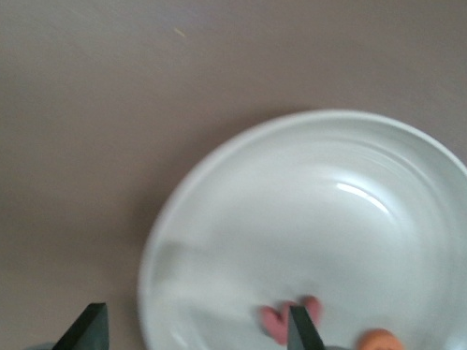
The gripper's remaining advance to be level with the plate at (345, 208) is 46 mm.
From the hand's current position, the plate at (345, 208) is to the right.
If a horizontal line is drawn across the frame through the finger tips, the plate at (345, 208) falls above it.
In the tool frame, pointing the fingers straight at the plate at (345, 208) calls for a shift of 80 mm right and 42 mm up.
